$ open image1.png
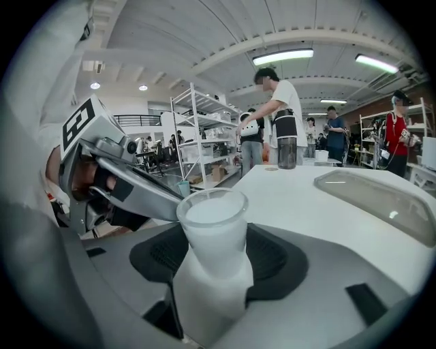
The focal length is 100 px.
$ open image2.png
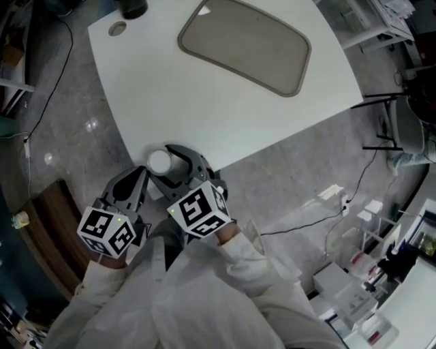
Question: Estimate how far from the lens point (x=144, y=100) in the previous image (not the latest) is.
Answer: The camera is 5488 millimeters from point (x=144, y=100) in the previous image (not the latest).

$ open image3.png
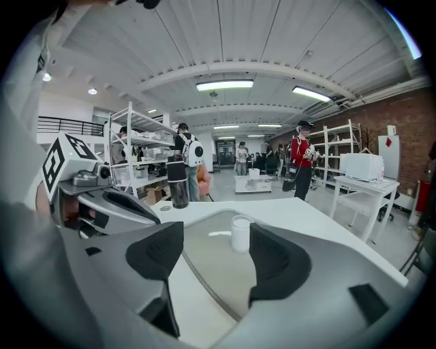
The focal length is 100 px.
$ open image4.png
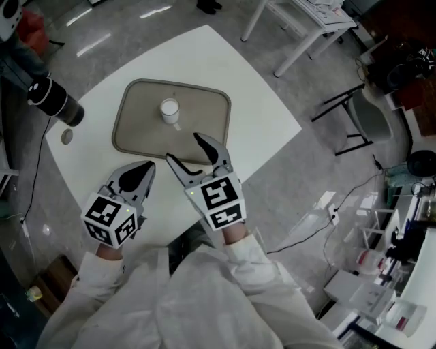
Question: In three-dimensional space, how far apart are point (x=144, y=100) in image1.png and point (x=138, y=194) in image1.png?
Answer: They're about 9121 millimeters apart.

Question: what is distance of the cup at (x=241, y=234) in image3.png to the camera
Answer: Roughly 208 millimeters from the viewpoint.

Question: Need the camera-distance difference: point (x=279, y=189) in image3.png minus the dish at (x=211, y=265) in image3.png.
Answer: Around 2643 millimeters deeper.

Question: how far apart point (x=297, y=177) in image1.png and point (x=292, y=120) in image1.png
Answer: It's about 234 millimeters.

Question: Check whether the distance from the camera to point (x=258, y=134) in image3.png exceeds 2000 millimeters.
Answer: Yes.

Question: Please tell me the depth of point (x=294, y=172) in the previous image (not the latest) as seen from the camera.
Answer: Maybe 1322 millimeters.

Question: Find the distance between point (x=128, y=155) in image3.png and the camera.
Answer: It's about 1248 millimeters away.

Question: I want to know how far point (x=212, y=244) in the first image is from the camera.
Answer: Looks like 67 millimeters.

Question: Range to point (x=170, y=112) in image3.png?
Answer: Close to 3143 millimeters.

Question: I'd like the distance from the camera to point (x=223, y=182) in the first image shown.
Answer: The camera is 2549 millimeters from point (x=223, y=182) in the first image shown.

